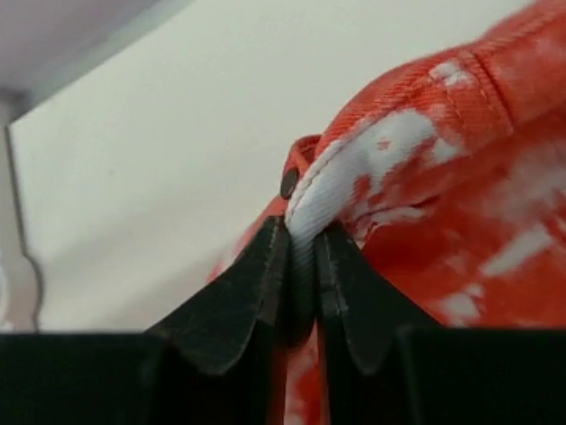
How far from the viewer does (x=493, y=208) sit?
0.263 metres

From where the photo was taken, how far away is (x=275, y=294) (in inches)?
3.81

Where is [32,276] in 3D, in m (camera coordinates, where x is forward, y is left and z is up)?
(0.515, 0.201, -0.050)

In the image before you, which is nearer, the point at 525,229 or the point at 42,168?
the point at 525,229

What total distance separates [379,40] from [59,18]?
0.267 m

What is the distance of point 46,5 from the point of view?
0.461 meters

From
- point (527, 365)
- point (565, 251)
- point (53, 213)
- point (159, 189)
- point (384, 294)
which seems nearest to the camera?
point (527, 365)

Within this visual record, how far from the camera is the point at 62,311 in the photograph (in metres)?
0.502

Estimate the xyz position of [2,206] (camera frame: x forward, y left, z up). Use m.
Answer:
(0.532, 0.235, 0.006)

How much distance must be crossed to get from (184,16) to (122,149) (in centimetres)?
11.1

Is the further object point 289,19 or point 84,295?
point 84,295

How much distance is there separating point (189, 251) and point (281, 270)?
0.331 meters

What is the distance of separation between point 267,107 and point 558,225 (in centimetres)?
20.6

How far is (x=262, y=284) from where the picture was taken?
101 millimetres

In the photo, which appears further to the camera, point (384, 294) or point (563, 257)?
point (563, 257)

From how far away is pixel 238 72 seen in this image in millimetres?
420

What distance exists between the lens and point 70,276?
50.0 cm

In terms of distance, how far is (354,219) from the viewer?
0.136m

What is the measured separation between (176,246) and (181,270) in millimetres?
17

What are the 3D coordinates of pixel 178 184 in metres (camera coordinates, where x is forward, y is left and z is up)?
(0.443, 0.073, 0.020)

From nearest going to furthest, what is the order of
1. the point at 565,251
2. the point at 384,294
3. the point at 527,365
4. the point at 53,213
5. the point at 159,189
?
the point at 527,365 → the point at 384,294 → the point at 565,251 → the point at 159,189 → the point at 53,213

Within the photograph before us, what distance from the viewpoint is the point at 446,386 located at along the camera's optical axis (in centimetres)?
3.9

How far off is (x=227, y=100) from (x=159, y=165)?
0.073 m
